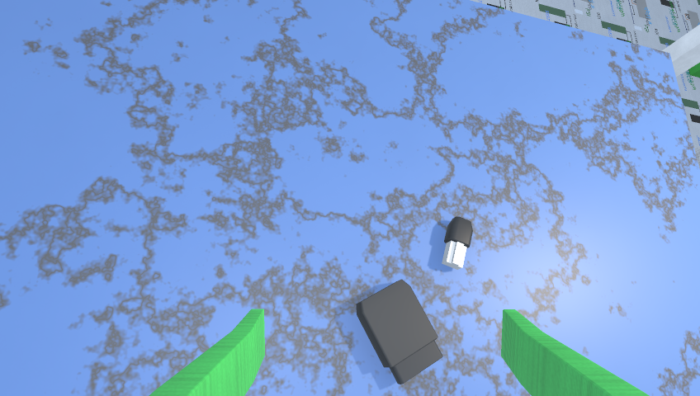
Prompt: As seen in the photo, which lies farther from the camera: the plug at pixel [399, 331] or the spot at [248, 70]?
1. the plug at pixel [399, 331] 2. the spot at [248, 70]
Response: 2. the spot at [248, 70]

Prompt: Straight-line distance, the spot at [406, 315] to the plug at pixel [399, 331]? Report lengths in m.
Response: 0.010 metres

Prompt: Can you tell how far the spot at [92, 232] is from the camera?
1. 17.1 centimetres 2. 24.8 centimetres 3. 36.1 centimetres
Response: 2. 24.8 centimetres

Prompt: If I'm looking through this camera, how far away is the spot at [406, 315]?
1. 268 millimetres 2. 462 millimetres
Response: 1. 268 millimetres

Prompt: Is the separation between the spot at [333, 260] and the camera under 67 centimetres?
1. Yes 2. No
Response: 1. Yes

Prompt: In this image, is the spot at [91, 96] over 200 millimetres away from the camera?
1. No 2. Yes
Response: 2. Yes

